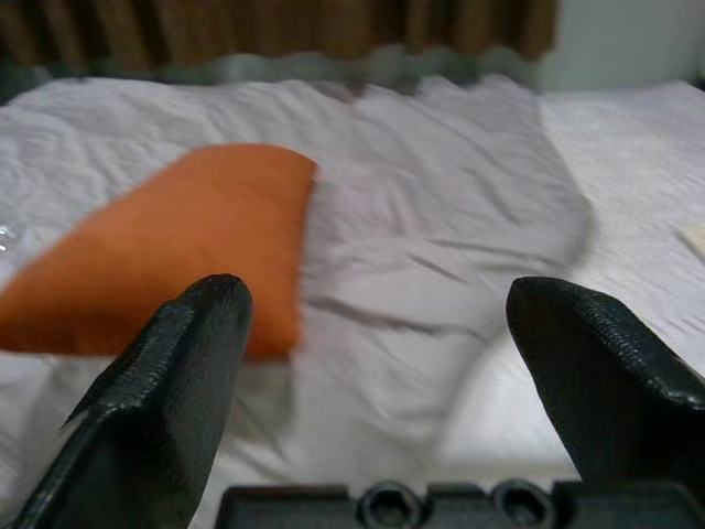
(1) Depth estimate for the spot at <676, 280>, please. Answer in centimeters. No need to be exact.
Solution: 52 cm
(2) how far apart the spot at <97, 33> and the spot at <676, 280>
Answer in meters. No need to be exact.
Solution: 1.25 m
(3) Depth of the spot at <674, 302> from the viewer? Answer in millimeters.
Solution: 490 mm
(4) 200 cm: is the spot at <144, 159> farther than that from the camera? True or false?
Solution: false
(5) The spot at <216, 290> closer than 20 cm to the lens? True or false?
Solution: true
